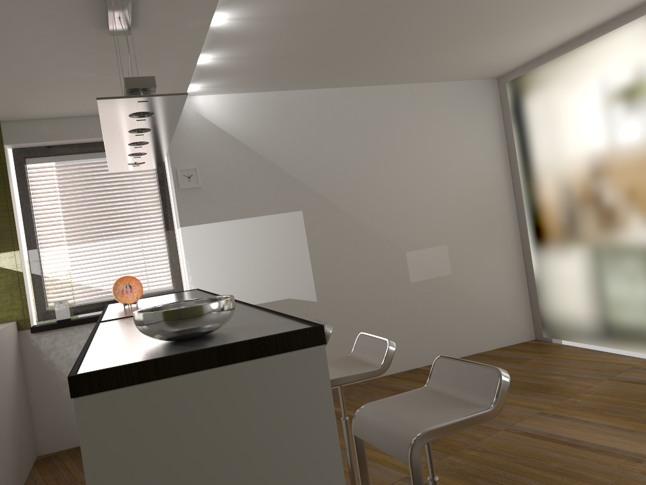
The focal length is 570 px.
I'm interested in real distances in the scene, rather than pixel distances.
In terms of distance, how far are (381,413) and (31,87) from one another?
329 centimetres

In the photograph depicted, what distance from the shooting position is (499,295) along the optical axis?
586 centimetres

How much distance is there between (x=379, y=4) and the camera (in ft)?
11.6

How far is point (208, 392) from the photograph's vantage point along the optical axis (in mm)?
1490

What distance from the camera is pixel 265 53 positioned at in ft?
13.6

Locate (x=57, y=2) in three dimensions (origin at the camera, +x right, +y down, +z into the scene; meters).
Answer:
(-1.26, -1.14, 2.71)

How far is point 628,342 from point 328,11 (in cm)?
365

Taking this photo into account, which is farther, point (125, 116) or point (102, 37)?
point (102, 37)

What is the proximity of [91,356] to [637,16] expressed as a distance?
4548 mm

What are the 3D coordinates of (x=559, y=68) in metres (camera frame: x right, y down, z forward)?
(2.12, -1.55, 5.12)

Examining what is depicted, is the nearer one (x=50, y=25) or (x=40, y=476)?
(x=50, y=25)

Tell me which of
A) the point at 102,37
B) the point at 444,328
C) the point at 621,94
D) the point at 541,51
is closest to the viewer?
the point at 102,37

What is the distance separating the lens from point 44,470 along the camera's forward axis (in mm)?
4174

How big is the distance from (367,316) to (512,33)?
8.93 ft

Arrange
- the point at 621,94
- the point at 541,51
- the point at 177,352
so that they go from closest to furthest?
1. the point at 177,352
2. the point at 621,94
3. the point at 541,51

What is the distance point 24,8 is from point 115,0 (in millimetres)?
442

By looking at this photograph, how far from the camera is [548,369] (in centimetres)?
482

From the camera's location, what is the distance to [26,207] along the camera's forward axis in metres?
4.72

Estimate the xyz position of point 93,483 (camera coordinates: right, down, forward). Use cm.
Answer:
(-56, 58, 139)

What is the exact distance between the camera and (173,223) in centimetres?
536

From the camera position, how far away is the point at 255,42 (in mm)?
3886

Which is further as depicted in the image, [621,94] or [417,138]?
[417,138]

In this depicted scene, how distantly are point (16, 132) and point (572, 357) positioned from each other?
16.6 feet
